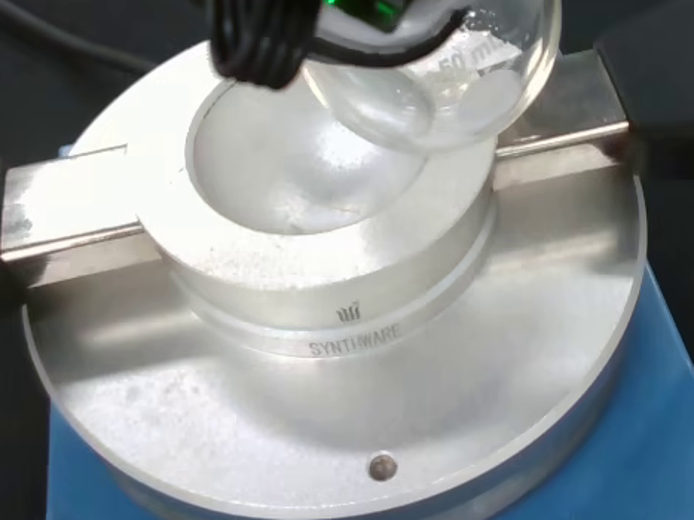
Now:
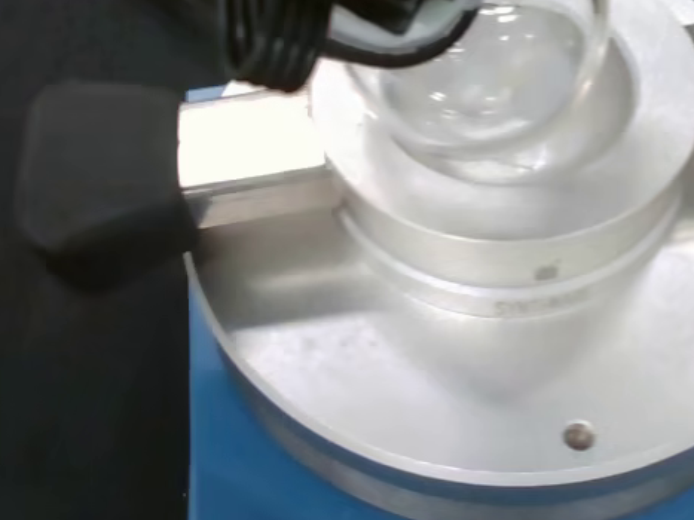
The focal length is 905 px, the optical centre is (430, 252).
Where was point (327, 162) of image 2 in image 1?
[138, 220]
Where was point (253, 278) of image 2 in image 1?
[84, 332]
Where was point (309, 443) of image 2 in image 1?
[138, 489]
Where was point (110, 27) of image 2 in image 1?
[11, 84]
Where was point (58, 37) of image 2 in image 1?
out of view
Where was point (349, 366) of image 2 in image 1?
[172, 412]
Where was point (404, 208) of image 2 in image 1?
[207, 260]
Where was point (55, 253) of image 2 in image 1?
out of view
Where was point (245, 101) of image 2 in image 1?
[69, 163]
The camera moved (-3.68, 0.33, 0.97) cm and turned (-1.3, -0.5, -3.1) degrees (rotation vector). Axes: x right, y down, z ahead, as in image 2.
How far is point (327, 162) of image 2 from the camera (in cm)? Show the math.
In image 1: (138, 220)
Lens distortion: small
Without the rotation = (138, 220) rotated by (1.3, 0.5, 3.1) degrees = (149, 184)
Parallax in x = 149 - 327 = -178 px
Pixels from centre = 149 - 430 = -281 px
Depth = (focal length * move right - pixels from centre * move ahead) / parallax = (905 * (-3.68) - (-281) * 0.97) / (-178) = (-3330.4 - (-272.57)) / (-178) = -3057.83 / (-178) = 17.2 cm
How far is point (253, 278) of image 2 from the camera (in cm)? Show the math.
In image 1: (84, 332)
Lens distortion: small
Without the rotation = (84, 332) rotated by (1.3, 0.5, 3.1) degrees = (90, 293)
Parallax in x = 90 - 253 = -163 px
Pixels from centre = 90 - 430 = -340 px
Depth = (focal length * move right - pixels from centre * move ahead) / parallax = (905 * (-3.68) - (-340) * 0.97) / (-163) = (-3330.4 - (-329.8)) / (-163) = -3000.6 / (-163) = 18.4 cm
